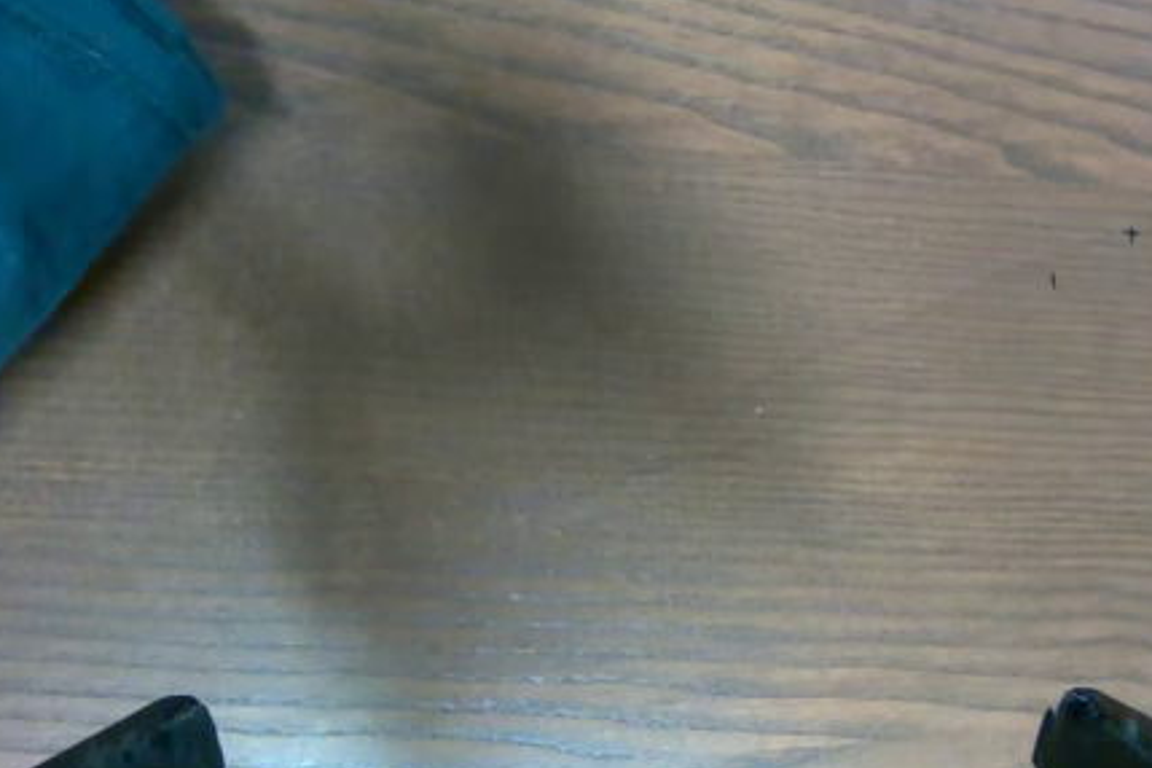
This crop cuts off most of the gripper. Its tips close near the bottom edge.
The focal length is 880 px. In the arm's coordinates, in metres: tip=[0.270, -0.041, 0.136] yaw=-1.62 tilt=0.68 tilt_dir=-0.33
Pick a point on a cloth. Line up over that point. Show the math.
Cloth: at (14, 89)
Going straight down, the gripper lands at: (506, 656)
Gap right in the picture ≈ -0.105 m
Gap up in the picture ≈ 0.110 m
Picture right, in the arm's axes = (cos(yaw), sin(yaw)) = (cos(-1.62), sin(-1.62)) = (-0.049, -0.999)
Picture up, in the arm's axes = (-sin(yaw), cos(yaw)) = (0.999, -0.049)
Move = gap right × picture right + gap up × picture up = -0.105 × (-0.049, -0.999) + 0.110 × (0.999, -0.049) = (0.115, 0.100) m
Goal = tip + move = (0.270, -0.041) + (0.115, 0.100) = (0.385, 0.059) m
Distance to move = √(0.115² + 0.100²) = 0.152 m
Already lined up (within 0.02 m)? 0.152 ≥ 0.02, so no
